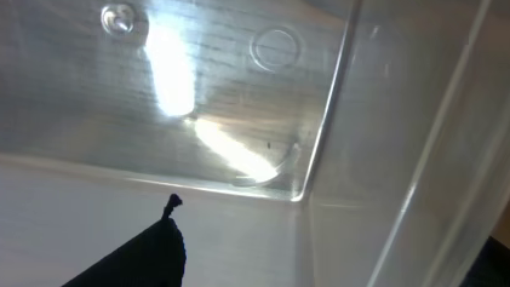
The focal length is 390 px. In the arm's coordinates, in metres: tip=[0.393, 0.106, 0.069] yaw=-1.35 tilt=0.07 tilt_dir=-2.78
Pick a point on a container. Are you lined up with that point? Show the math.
Container: pixel (285, 53)
Spot straight below the gripper: (309, 96)
Error right in the picture ≈ -0.010 m
Error up in the picture ≈ 0.020 m
Picture right, in the arm's axes = (cos(yaw), sin(yaw)) = (cos(-1.35), sin(-1.35)) = (0.219, -0.976)
Picture up, in the arm's axes = (-sin(yaw), cos(yaw)) = (0.976, 0.219)
Move = error right * picture right + error up * picture up = -0.010 * (0.219, -0.976) + 0.020 * (0.976, 0.219) = (0.017, 0.014) m
New position = tip + move = (0.393, 0.106) + (0.017, 0.014) = (0.410, 0.120) m
Distance to move = sqrt(0.017^2 + 0.014^2) = 0.022 m
Lined up (within 0.02 m)? 0.022 >= 0.02, so no
